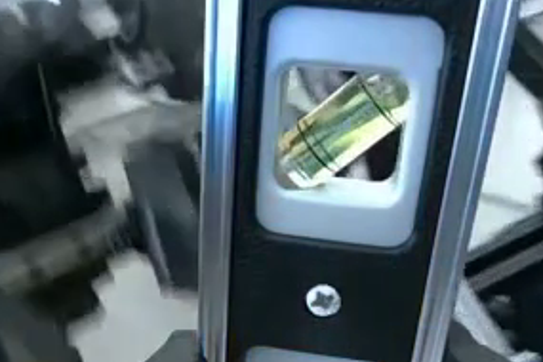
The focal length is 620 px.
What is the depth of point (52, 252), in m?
0.24
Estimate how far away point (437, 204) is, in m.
0.09
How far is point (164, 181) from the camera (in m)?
0.23
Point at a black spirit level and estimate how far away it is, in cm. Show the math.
Position in the image: (353, 115)
Edges: (201, 240), (463, 250)
Size in pixels = √((463 − 201)² + (250 − 240)²) = 262 px
Actual size ≈ 3.8 cm
Distance = focal length × actual size ÷ size in pixels = 620 × 3.8 ÷ 262 = 9.0 cm
